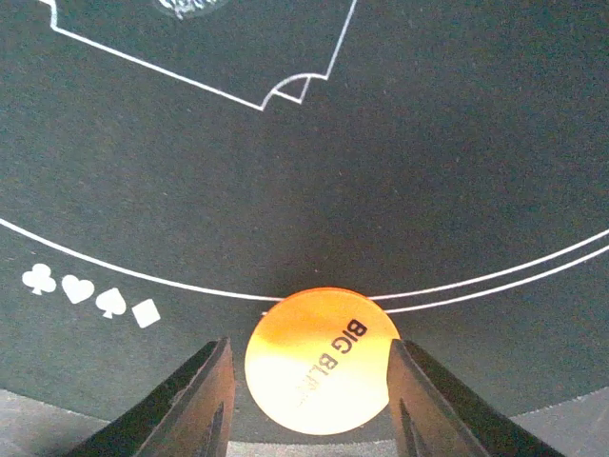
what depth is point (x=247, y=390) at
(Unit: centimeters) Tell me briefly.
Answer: Looks like 11.9 cm.
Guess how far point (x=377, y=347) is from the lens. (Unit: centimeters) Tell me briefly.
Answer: Estimated at 11.3 cm.
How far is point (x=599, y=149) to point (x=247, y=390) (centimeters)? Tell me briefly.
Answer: Approximately 13.0 cm.
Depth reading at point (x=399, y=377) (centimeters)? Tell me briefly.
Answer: About 8.5 cm from the camera.
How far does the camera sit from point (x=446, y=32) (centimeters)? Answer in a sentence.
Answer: It's roughly 10.2 cm from the lens.
